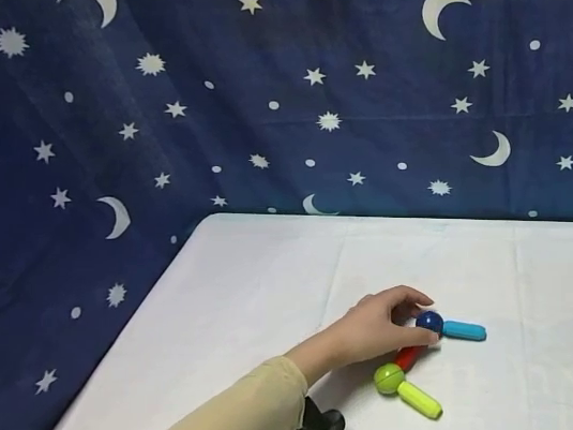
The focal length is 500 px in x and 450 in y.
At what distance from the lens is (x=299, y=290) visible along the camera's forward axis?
743 millimetres

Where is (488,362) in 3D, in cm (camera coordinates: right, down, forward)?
(23.4, 19.6, 57.5)

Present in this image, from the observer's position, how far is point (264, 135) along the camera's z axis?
2.549 ft

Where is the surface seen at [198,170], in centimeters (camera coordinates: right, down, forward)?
(-13.2, -7.9, 85.7)

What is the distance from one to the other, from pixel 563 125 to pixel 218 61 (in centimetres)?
48.4

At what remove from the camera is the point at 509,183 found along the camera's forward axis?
2.326ft

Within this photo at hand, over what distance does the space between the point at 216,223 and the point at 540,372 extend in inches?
22.50

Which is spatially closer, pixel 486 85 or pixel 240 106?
pixel 486 85

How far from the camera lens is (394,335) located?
0.564 metres

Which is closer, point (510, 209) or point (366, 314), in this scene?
point (366, 314)

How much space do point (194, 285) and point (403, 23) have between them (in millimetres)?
514

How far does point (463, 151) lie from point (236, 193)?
39.0 cm

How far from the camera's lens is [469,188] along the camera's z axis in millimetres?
739

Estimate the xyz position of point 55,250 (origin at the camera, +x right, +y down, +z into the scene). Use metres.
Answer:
(-0.246, 0.039, 0.664)

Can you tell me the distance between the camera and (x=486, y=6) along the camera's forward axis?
54.6cm

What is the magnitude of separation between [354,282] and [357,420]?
20.6cm

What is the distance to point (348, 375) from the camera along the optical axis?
1.994 ft

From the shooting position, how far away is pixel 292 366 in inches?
19.75

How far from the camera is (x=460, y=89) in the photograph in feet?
2.043

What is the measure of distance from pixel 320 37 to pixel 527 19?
26.5cm
